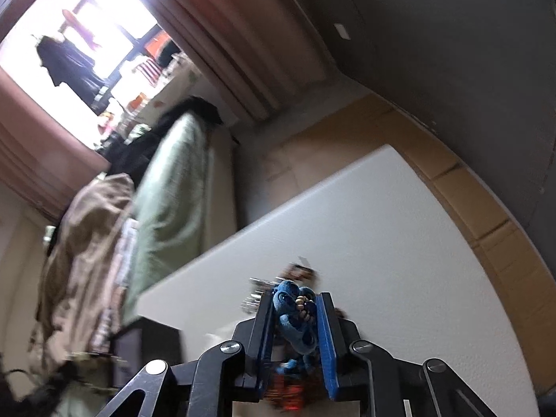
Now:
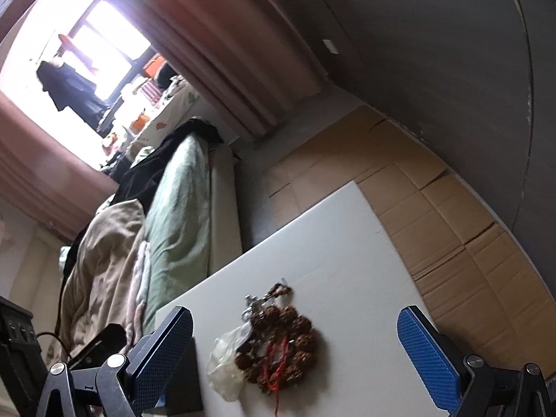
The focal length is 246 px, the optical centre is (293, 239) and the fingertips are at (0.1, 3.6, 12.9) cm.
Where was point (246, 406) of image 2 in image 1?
out of view
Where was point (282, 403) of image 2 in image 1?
out of view
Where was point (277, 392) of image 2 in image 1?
[297, 411]
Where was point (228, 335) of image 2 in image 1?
[224, 330]
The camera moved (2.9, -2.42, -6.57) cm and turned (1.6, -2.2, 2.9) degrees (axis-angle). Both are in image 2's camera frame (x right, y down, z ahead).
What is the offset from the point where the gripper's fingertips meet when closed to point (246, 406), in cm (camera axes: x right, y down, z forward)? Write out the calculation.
Same point in image 1: out of view, so can't triangulate
Depth by eye ≈ 22.1 cm
Right of the camera ≈ -5.1 cm
Down from the camera ≈ 18.4 cm
From the fingertips = (right, down, depth) - fingertips = (-5.1, 18.4, 22.1) - (0.1, 3.6, 12.9) = (-5.2, 14.8, 9.2) cm
If I closed now, would that point be between the fingertips? no
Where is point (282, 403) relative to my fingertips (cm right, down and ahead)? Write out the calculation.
Same point in image 1: out of view, so can't triangulate
Depth by eye ≈ 20.4 cm
Right of the camera ≈ -1.1 cm
Down from the camera ≈ 16.2 cm
From the fingertips = (right, down, depth) - fingertips = (-1.1, 16.2, 20.4) - (0.1, 3.6, 12.9) = (-1.2, 12.6, 7.5) cm
If I closed now, would that point be between the fingertips? no
